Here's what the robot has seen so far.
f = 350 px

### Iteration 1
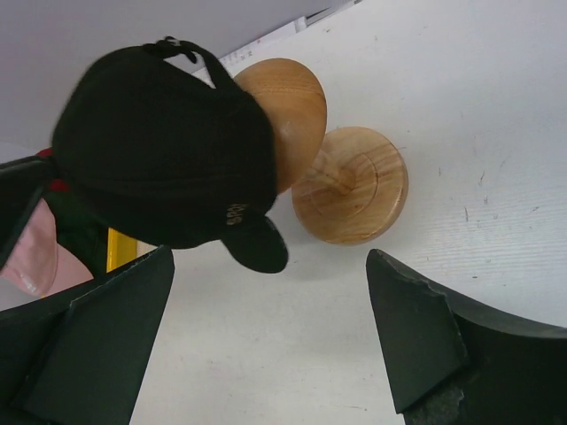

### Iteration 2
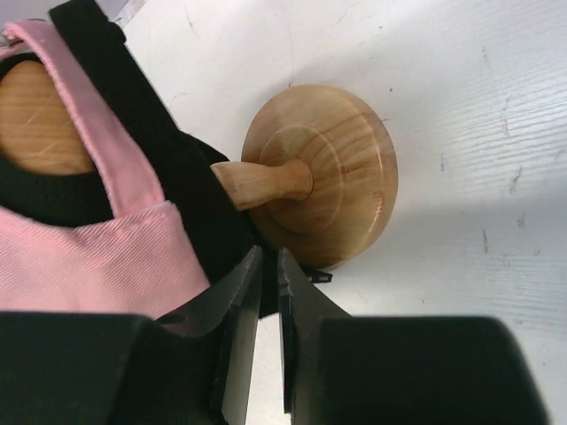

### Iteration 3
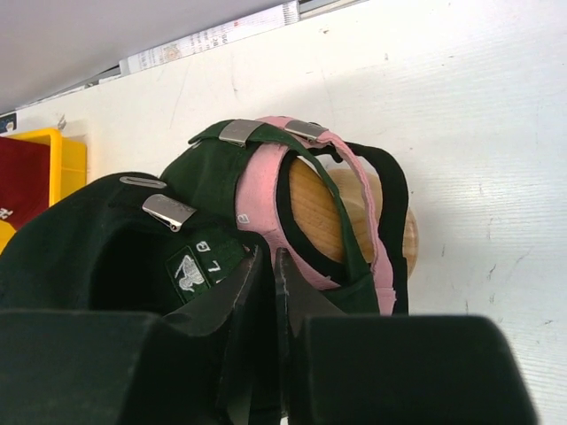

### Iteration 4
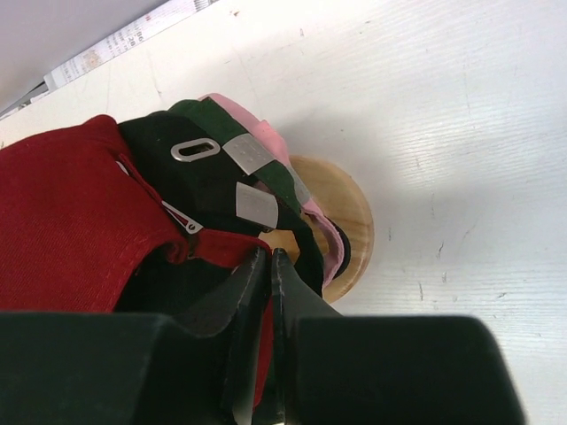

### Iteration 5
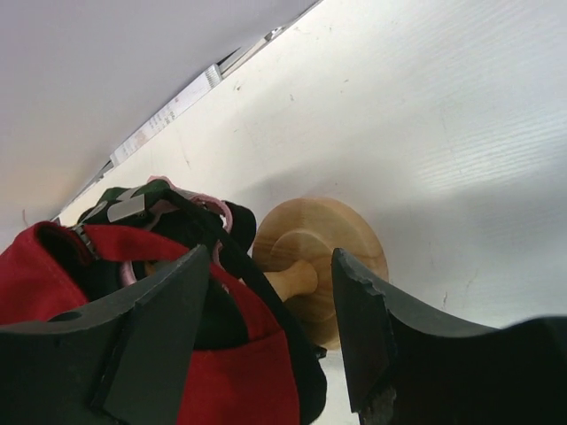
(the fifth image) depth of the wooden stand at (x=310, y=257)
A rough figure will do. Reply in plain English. The wooden stand at (x=310, y=257) lies at roughly 34 cm from the camera.
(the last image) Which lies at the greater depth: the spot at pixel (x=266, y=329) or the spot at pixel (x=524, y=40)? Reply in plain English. Looking at the spot at pixel (x=266, y=329) and the spot at pixel (x=524, y=40), the one further back is the spot at pixel (x=524, y=40).
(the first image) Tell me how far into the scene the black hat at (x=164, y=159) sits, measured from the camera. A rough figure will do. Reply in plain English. From where the picture was taken, the black hat at (x=164, y=159) is about 21 cm away.
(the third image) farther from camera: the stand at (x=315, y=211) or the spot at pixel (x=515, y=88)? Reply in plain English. Of the stand at (x=315, y=211) and the spot at pixel (x=515, y=88), the one farther from the camera is the spot at pixel (x=515, y=88).
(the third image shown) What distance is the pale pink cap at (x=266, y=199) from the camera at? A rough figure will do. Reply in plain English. The z-distance from the camera to the pale pink cap at (x=266, y=199) is 16 cm.
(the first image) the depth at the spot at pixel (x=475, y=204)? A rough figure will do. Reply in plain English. The camera is separated from the spot at pixel (x=475, y=204) by 38 cm.
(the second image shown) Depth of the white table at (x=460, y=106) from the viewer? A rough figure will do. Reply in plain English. The white table at (x=460, y=106) sits 22 cm from the camera.
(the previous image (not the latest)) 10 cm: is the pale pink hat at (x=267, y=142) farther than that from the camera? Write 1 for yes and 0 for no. 1
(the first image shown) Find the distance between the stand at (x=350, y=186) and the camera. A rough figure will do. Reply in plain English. The camera is separated from the stand at (x=350, y=186) by 43 cm.
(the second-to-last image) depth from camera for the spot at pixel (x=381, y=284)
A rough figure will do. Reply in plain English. Looking through the camera, the spot at pixel (x=381, y=284) is about 33 cm away.
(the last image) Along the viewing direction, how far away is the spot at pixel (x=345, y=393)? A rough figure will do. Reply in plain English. In camera coordinates, the spot at pixel (x=345, y=393) has a depth of 36 cm.
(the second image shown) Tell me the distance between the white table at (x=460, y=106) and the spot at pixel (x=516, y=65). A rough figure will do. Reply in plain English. The distance separating the white table at (x=460, y=106) and the spot at pixel (x=516, y=65) is roughly 4 cm.
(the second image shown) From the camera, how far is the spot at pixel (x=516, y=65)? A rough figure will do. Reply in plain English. The estimated depth of the spot at pixel (x=516, y=65) from the camera is 20 cm.
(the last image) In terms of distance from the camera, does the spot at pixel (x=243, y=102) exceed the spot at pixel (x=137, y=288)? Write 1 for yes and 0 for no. 1
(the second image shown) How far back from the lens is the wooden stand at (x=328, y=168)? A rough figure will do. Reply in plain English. The camera is separated from the wooden stand at (x=328, y=168) by 28 cm.
